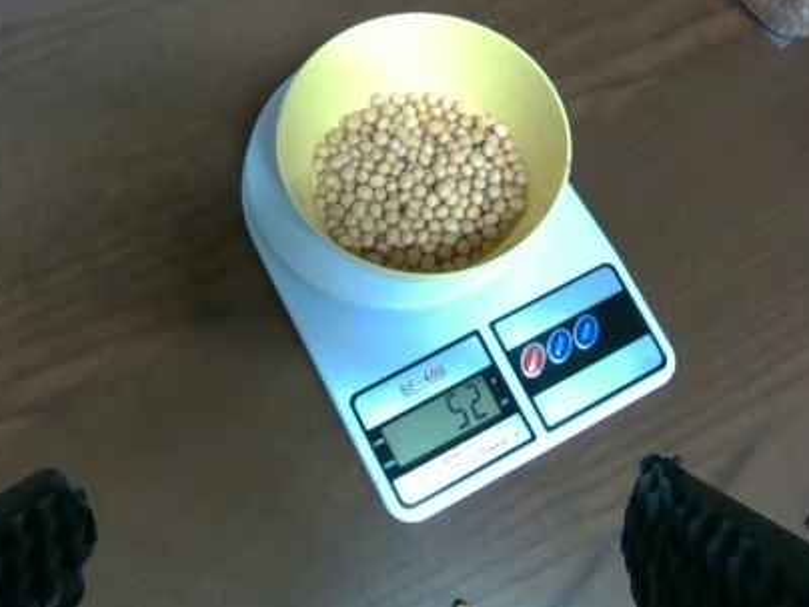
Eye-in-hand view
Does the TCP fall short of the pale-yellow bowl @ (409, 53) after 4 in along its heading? Yep
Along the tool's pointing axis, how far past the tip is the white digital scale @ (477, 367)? Approximately 0.178 m
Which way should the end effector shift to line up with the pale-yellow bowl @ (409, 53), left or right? Right
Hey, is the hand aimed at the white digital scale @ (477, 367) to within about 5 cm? Nope
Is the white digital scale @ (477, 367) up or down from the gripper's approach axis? Down
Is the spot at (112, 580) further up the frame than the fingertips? Nope
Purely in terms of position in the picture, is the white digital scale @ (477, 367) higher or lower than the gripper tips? Higher
